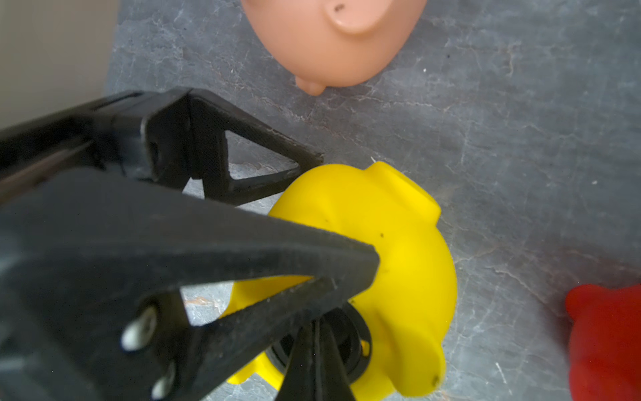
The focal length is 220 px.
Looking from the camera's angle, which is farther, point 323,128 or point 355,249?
point 323,128

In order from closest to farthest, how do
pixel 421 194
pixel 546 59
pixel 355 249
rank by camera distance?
pixel 355 249 < pixel 421 194 < pixel 546 59

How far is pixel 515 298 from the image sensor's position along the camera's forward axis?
0.537 ft

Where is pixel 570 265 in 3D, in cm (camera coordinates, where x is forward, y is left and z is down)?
(15.8, -18.2, 4.3)

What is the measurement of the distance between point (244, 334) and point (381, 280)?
0.047 m

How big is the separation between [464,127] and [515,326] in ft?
0.465

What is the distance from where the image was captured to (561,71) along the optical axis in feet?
0.511

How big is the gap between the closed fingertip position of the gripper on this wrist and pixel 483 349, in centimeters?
15.6

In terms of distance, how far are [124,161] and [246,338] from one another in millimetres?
66

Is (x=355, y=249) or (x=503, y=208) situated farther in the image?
(x=503, y=208)

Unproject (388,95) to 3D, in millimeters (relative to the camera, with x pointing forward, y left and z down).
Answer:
(172, -58, -75)

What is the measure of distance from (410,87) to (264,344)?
0.592 feet

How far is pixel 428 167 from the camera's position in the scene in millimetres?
170

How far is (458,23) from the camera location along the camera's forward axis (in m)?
0.164

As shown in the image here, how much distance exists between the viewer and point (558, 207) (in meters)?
0.158

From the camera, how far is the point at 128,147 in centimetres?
7.2

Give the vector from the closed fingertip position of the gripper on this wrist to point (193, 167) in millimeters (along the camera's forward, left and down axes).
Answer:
(33, 69, -68)

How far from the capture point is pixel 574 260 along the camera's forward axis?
15.8 centimetres

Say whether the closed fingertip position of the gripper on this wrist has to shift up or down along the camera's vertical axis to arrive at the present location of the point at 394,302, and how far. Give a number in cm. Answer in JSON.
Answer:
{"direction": "up", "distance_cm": 1.7}

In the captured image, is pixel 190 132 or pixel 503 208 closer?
pixel 190 132

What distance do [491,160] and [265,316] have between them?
0.183 meters

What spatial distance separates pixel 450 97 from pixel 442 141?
1.21 inches

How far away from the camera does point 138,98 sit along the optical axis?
8.8cm

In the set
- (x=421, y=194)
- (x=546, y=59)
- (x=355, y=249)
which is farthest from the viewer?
(x=546, y=59)

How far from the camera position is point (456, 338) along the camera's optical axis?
170mm

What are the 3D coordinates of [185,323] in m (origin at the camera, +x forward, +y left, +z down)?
(0.066, 0.038, 0.034)

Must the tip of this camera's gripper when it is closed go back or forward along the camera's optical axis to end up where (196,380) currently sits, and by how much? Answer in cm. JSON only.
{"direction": "back", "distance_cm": 3.5}
